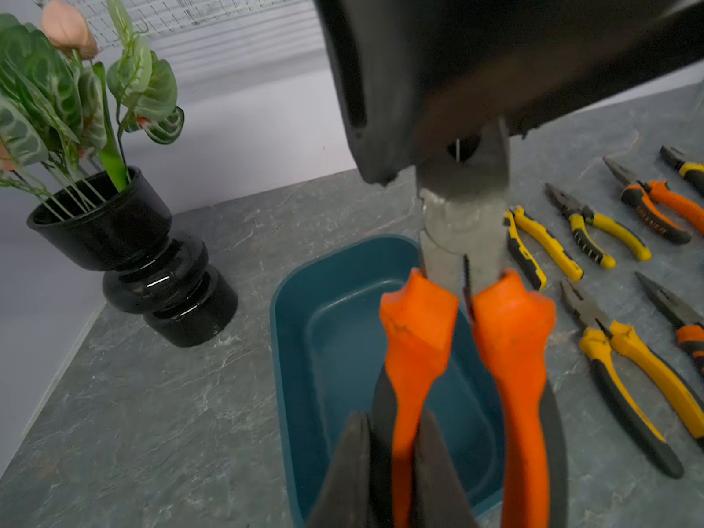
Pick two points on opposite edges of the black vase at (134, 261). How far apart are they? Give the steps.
Real size ≈ 9.6 cm
Edges: (104, 294), (171, 223)
Size in pixels = sqrt((171 - 104)^2 + (294 - 223)^2) = 98 px
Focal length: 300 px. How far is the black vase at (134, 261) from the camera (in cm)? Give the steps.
Distance = focal length * real size / size in pixels = 300 * 9.6 / 98 = 29.4 cm
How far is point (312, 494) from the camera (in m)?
0.206
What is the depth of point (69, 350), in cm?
39.9
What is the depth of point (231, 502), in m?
0.251
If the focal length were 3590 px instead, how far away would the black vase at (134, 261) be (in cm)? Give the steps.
Distance = focal length * real size / size in pixels = 3590 * 9.6 / 98 = 351.7 cm
